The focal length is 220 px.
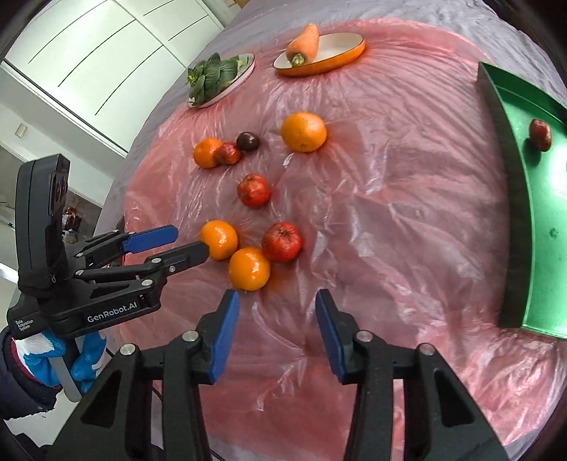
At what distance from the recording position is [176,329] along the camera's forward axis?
8.25 inches

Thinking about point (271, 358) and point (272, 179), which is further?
point (272, 179)

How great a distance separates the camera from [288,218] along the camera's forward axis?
191 mm

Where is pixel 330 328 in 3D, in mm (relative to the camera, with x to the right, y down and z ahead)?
(23, 38, 85)

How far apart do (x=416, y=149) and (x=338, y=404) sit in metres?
0.203

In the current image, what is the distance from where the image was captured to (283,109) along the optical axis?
0.244 metres

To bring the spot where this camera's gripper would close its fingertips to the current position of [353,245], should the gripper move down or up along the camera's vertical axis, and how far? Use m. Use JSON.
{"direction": "up", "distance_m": 0.031}

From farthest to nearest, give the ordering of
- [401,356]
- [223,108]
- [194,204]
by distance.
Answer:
[223,108] → [194,204] → [401,356]

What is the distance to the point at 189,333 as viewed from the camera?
0.075 metres

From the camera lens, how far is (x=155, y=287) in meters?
0.115

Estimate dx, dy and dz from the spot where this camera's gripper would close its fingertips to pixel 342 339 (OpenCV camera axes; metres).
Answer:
(0.025, 0.003, -0.053)

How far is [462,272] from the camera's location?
10.6 cm

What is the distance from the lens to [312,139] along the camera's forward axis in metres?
0.189

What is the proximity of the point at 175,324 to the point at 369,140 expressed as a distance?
0.273m

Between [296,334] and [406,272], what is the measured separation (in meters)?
0.091

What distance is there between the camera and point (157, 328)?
0.228m

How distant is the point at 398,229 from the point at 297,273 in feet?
0.275

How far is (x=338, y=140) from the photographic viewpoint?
0.188 m

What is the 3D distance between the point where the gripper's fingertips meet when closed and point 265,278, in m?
0.054

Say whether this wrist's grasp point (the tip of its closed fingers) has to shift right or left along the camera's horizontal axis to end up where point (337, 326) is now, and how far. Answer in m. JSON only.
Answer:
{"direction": "right", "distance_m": 0.024}

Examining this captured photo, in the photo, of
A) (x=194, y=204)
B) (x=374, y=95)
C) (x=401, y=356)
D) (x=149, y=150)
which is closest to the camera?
(x=401, y=356)

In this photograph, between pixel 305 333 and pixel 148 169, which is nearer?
pixel 305 333

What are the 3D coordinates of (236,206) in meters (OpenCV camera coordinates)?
(-0.044, -0.033, 0.231)

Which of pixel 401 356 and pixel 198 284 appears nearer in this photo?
pixel 401 356

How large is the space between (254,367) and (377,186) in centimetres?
17.5

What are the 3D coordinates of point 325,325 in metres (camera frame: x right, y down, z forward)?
(0.022, 0.040, 0.092)

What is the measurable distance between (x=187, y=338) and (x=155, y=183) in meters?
0.327
